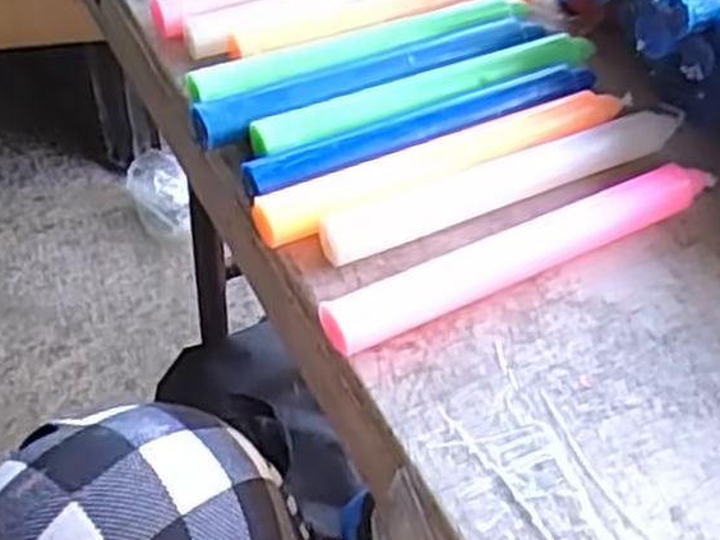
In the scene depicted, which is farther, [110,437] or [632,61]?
[632,61]

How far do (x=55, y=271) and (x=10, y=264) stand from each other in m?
0.062

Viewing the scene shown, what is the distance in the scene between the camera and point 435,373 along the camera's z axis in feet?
1.288

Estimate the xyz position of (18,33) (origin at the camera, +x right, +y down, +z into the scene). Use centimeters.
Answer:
(-40.2, -27.8, 114.2)

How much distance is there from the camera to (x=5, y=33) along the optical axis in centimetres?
114.0

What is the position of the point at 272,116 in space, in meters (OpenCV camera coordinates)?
(-0.041, -0.073, 0.455)

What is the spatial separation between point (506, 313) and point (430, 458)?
7.9 centimetres

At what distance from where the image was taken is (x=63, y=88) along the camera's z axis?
1584 mm

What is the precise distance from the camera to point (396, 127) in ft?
1.516

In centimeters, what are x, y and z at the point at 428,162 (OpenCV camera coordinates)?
(3.2, -5.0, 44.8)

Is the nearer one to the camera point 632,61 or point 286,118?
point 286,118

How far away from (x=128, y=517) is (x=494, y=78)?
0.279 m

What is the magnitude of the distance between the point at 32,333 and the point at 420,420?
980 mm

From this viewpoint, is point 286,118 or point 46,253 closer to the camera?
point 286,118

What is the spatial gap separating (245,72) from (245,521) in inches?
8.65

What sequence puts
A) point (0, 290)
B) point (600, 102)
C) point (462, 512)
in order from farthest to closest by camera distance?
point (0, 290) → point (600, 102) → point (462, 512)

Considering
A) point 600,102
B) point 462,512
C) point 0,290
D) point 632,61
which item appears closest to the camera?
point 462,512

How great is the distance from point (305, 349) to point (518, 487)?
4.47 inches

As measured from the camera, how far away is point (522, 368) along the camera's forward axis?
0.396 m

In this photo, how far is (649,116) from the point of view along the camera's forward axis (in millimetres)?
486

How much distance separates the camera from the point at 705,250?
448 mm

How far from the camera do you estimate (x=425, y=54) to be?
1.642 ft

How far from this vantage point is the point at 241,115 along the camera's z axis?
18.04 inches
